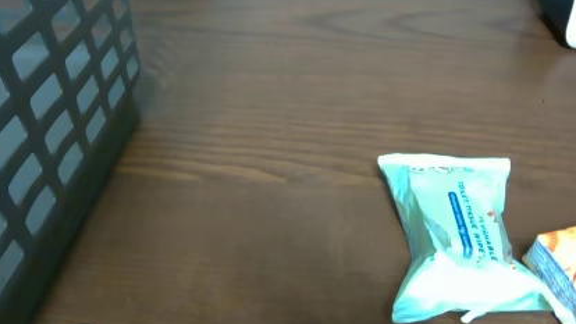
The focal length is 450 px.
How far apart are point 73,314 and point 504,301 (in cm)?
23.2

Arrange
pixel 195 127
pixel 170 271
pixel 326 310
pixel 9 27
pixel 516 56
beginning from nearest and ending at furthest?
1. pixel 9 27
2. pixel 326 310
3. pixel 170 271
4. pixel 195 127
5. pixel 516 56

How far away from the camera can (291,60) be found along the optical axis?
43.8 cm

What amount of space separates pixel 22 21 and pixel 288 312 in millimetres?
190

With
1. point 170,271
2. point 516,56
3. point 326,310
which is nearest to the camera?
point 326,310

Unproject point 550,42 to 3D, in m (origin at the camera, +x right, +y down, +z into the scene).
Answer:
(0.262, -0.120, 0.443)

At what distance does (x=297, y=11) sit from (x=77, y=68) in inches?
11.89

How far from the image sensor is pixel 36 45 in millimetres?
236

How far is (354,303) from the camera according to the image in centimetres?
24.3

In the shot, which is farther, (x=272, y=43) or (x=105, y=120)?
(x=272, y=43)

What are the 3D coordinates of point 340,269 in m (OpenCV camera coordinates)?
(0.031, 0.063, 0.260)

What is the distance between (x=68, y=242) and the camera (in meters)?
0.278

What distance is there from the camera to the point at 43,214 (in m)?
0.244

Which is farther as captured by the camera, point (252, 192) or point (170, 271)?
point (252, 192)

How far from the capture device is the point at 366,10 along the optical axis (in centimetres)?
50.9

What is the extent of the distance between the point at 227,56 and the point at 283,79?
7.0cm

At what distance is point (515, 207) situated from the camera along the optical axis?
0.288 metres

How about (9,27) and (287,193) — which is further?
(287,193)

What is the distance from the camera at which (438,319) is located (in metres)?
0.234

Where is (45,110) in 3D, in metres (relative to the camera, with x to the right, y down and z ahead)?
(-0.124, -0.026, 0.239)

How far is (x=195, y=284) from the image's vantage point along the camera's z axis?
0.849 feet

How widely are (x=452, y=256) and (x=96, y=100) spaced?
23.1 cm

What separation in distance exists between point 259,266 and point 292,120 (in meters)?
0.142
